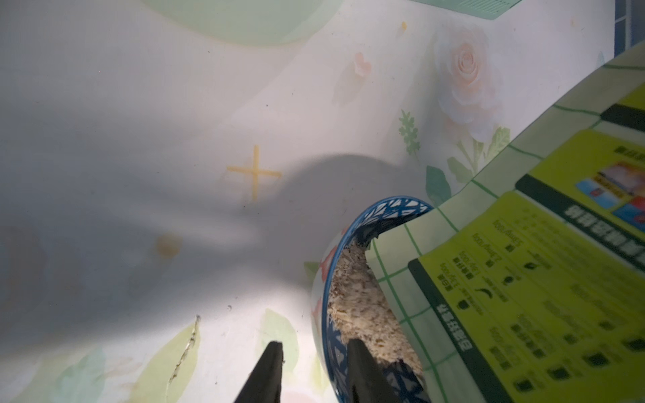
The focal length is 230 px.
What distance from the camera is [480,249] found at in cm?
10.9

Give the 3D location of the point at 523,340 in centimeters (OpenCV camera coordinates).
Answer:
(8.0, 4.5, 8.6)

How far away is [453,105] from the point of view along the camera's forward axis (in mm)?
221

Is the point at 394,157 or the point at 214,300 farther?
the point at 394,157

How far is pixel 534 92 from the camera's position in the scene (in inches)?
11.20

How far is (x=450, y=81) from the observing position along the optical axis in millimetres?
218

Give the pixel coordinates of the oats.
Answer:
[359, 306]

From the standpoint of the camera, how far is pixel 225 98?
0.135 meters

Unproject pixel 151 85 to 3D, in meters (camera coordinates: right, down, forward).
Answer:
(-0.087, -0.065, 0.119)

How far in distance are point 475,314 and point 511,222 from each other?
4.3 centimetres

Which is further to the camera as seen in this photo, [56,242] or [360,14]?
[360,14]

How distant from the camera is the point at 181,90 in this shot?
125 millimetres

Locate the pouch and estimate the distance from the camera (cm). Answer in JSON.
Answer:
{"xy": [524, 286], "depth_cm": 9.2}

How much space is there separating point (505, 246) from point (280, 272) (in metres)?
0.123

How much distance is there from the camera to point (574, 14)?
1.065 ft

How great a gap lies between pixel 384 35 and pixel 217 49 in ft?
0.433

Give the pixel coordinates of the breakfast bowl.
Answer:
(385, 208)

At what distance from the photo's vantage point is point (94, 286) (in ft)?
0.368

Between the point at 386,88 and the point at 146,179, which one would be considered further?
the point at 386,88

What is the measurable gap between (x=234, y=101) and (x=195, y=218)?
6.9 cm
